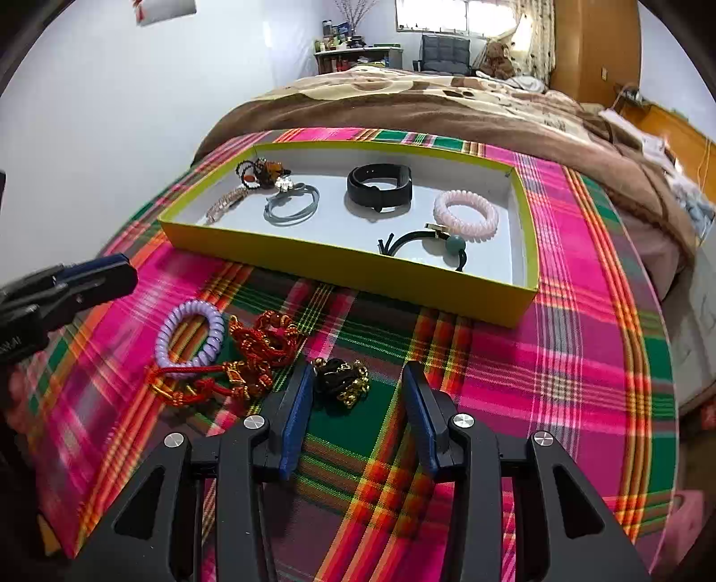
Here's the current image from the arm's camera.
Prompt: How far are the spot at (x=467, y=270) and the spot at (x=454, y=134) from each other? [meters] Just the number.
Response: 0.558

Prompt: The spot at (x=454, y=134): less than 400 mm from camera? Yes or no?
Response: no

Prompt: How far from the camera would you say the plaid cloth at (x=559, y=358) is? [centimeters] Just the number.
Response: 12.0

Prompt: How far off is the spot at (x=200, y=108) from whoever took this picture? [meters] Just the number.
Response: 1.130

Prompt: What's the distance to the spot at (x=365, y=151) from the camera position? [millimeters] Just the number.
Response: 237

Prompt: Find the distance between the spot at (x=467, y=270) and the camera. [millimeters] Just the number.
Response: 163

